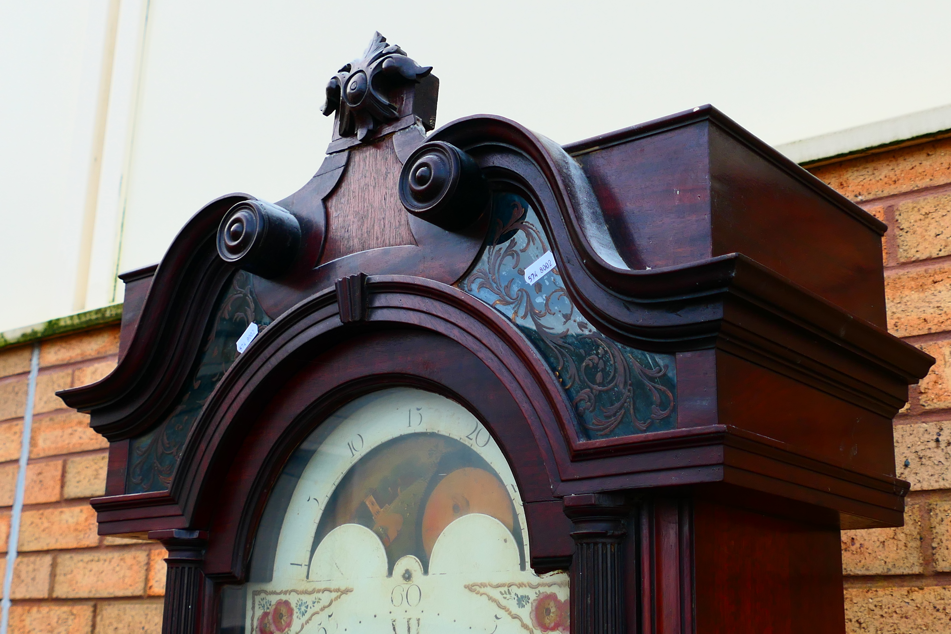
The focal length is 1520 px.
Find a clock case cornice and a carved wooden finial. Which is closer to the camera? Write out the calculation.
Clock case cornice: at (598, 293), depth: about 135.1 cm
Carved wooden finial: at (380, 92), depth: about 158.0 cm
Depths: 135.1 < 158.0
Answer: clock case cornice
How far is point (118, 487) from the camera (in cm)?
169.8
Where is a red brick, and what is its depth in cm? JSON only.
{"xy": [101, 574], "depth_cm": 269.6}
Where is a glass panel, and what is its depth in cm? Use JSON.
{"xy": [566, 333], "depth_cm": 137.8}
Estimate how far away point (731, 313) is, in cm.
128.5
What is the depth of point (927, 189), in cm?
189.8
